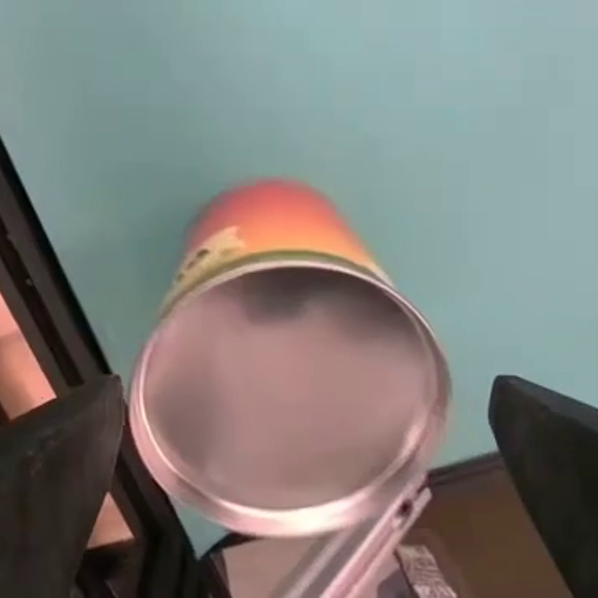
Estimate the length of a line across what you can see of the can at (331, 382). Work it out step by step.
Real size ≈ 6.7 cm
Opposite edges: (161, 314), (442, 426)
Size in pixels = √((442 − 161)² + (426 − 314)²) = 302 px
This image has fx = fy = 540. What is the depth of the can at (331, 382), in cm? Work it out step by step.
Distance = focal length × real size / size in pixels = 540 × 6.7 / 302 = 12.0 cm
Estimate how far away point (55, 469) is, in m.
0.08
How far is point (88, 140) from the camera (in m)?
0.18
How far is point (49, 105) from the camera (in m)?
0.18
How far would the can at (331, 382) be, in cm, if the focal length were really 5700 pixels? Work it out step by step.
Distance = focal length × real size / size in pixels = 5700 × 6.7 / 302 = 126.5 cm
